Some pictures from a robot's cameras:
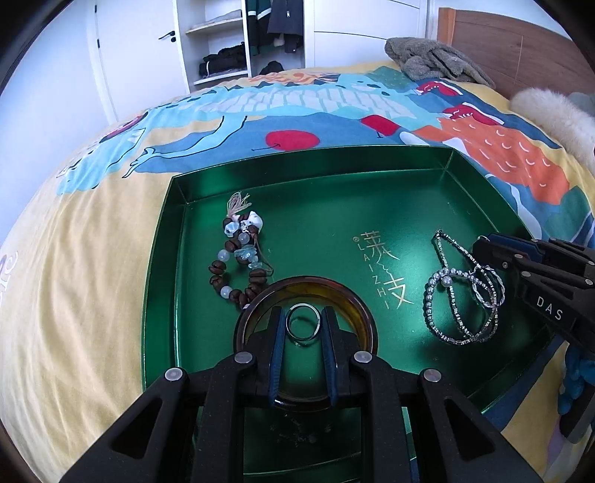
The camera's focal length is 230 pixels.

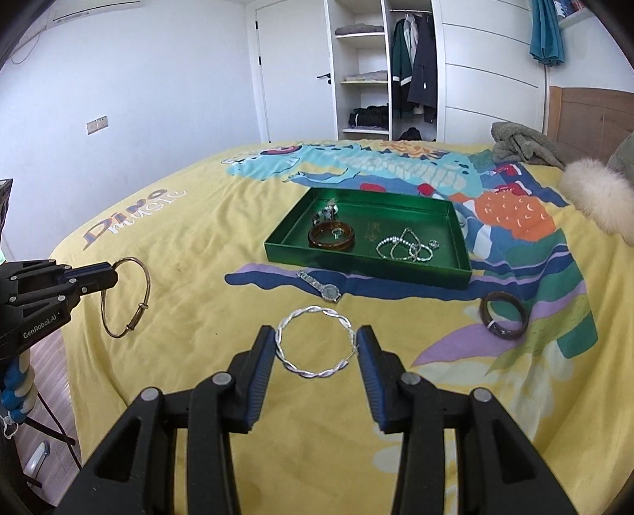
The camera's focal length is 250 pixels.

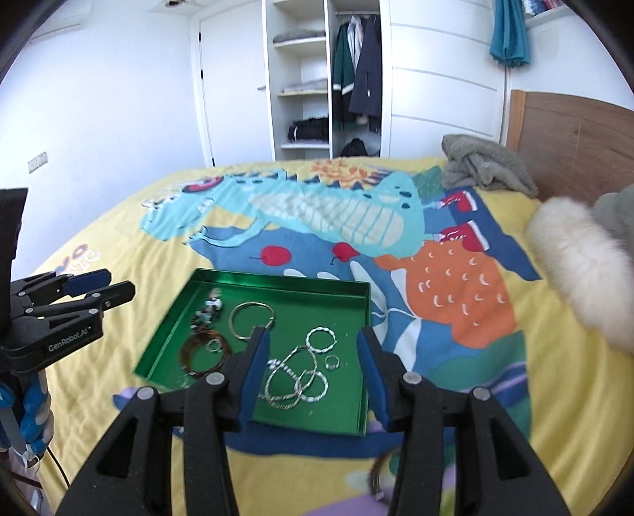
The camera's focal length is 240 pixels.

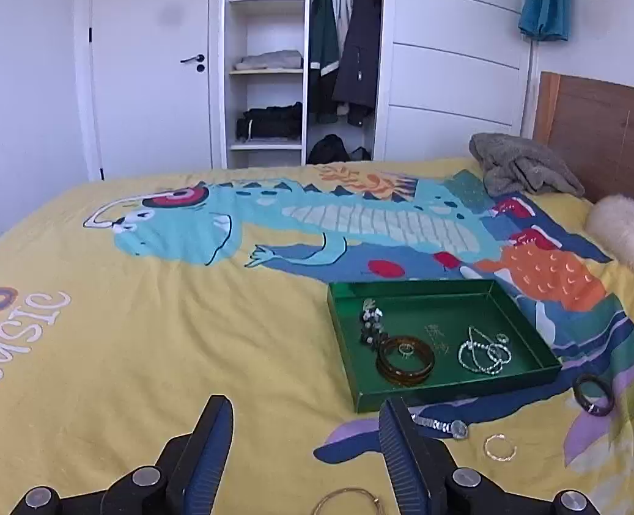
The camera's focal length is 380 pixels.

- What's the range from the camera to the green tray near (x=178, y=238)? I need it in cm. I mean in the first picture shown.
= 16.4
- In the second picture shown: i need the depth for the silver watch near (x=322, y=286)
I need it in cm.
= 32.8
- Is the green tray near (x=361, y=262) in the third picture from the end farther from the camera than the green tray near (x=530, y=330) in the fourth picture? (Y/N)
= N
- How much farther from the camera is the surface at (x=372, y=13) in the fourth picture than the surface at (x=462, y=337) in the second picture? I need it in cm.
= 122.2
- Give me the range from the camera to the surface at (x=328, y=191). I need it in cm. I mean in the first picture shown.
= 19.8
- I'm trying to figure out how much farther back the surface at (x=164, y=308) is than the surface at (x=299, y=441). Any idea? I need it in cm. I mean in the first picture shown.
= 3.5
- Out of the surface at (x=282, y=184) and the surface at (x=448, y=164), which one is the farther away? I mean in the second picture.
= surface at (x=448, y=164)
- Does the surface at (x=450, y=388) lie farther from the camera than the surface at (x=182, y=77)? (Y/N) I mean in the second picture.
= N
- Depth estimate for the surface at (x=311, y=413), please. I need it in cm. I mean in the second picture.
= 19.5
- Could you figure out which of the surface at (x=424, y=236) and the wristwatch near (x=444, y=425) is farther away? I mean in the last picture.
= surface at (x=424, y=236)
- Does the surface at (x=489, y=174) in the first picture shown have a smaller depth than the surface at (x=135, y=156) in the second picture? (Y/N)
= Y
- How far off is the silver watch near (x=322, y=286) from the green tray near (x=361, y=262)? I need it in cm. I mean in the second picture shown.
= 6.1
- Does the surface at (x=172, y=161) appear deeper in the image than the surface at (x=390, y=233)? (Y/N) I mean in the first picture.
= Y
